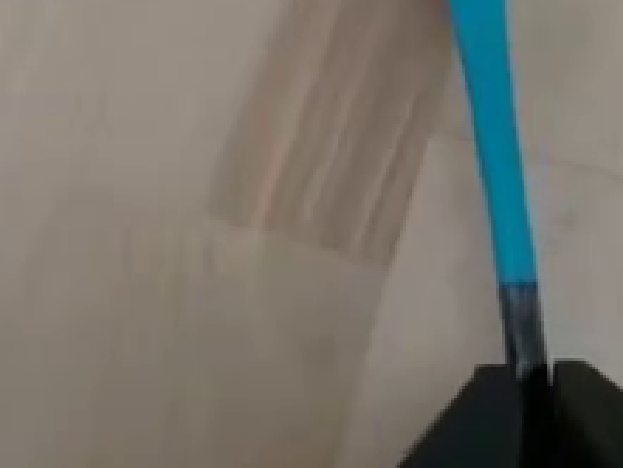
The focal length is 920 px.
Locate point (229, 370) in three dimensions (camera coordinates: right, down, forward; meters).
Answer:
(-0.010, 0.017, 0.118)

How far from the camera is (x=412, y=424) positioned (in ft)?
0.374

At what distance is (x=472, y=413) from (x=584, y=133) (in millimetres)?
51

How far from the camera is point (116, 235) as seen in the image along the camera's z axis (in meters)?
0.124

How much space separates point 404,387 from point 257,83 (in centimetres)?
4.6

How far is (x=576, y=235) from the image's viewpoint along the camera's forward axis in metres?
0.118

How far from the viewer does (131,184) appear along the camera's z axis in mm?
125

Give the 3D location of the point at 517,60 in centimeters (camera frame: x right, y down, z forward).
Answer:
(2.9, -2.4, 12.5)

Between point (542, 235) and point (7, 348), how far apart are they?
0.231 feet

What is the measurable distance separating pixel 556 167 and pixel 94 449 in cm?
7.0

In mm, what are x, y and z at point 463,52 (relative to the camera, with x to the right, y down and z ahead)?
(20, -24, 120)

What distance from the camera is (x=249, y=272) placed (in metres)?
0.121

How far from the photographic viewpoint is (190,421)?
0.382 ft

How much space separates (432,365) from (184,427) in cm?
3.2

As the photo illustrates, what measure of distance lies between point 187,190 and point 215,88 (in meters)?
0.015

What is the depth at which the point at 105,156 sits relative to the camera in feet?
0.415

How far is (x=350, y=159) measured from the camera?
124mm

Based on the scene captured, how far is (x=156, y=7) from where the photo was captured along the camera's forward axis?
0.132m
